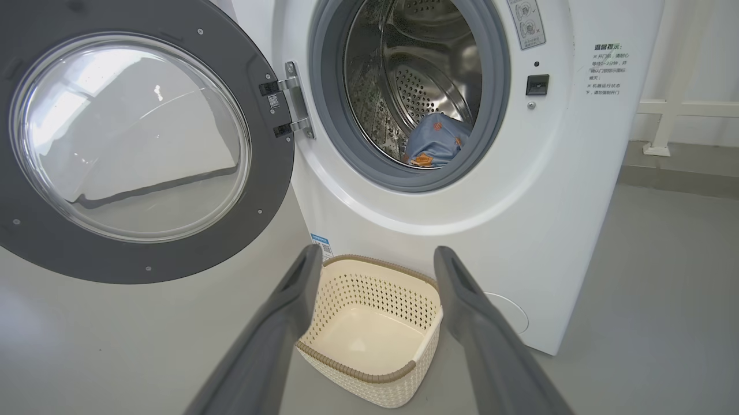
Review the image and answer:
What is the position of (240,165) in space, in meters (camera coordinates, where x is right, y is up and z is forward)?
(-0.217, 0.068, 0.478)

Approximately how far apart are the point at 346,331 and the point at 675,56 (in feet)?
3.557

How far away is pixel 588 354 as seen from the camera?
1.517ft

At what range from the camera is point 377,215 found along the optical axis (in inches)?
21.94

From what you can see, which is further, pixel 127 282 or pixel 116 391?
pixel 116 391

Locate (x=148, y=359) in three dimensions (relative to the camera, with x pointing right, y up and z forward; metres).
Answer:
(-0.511, -0.357, 0.634)

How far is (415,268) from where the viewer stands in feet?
1.787

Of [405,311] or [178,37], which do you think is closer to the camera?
[178,37]

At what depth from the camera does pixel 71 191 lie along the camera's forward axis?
0.347 meters

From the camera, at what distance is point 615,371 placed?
0.430 meters

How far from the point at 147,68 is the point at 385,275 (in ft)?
1.657

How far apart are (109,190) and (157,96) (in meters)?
0.143

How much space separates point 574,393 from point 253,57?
71.8 cm

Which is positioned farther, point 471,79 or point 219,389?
point 471,79

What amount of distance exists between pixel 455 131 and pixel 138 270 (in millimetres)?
578

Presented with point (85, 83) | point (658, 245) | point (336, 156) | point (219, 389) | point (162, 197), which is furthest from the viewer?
point (658, 245)

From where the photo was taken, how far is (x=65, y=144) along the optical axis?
331 mm

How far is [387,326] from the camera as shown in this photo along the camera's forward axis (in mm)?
595

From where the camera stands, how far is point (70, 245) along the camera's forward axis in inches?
14.18

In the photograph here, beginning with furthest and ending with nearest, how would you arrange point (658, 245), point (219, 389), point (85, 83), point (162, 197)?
point (658, 245)
point (162, 197)
point (85, 83)
point (219, 389)

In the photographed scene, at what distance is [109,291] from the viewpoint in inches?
34.20

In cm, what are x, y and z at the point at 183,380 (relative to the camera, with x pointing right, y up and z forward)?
(-38.6, -36.5, 57.4)

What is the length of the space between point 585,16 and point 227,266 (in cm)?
96.8
